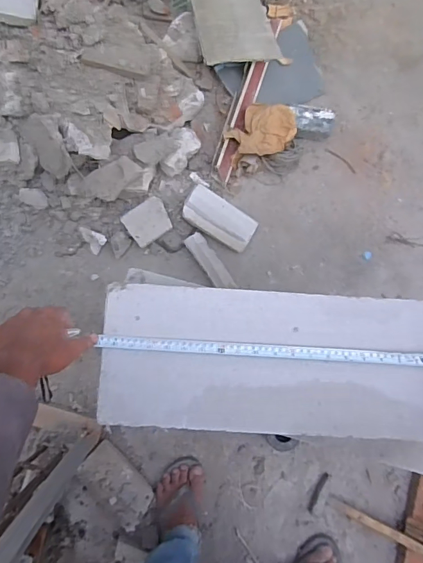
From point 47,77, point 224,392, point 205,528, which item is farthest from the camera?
point 205,528

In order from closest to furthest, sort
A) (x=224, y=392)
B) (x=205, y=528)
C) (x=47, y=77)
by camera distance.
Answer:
(x=224, y=392), (x=47, y=77), (x=205, y=528)

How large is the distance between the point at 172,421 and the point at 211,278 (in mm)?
529

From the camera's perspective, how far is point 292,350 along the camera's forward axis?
0.62m

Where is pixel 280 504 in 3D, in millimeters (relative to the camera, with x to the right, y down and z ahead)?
(167, 546, 1089)

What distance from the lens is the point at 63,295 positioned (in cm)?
109.5

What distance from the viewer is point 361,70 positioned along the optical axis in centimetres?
119.1

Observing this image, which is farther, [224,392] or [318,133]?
[318,133]

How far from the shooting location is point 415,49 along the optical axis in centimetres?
121.3

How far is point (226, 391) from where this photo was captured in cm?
61.5

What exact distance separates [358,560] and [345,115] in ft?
3.74

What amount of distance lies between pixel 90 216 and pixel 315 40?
84.2 centimetres

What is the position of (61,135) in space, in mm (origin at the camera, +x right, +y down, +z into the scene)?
(-356, -349, 956)

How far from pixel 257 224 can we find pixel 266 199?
0.08m

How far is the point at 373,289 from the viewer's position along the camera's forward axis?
117.8cm

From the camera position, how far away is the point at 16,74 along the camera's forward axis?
36.55 inches

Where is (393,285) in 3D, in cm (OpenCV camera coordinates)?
(49.3, 0.7, 117.8)

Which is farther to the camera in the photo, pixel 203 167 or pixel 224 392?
pixel 203 167

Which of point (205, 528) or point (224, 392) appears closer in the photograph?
point (224, 392)

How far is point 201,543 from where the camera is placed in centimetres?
106.9

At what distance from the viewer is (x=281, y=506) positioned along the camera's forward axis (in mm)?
1089

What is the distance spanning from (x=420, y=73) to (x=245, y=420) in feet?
3.68

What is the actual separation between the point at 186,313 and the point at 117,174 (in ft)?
1.82
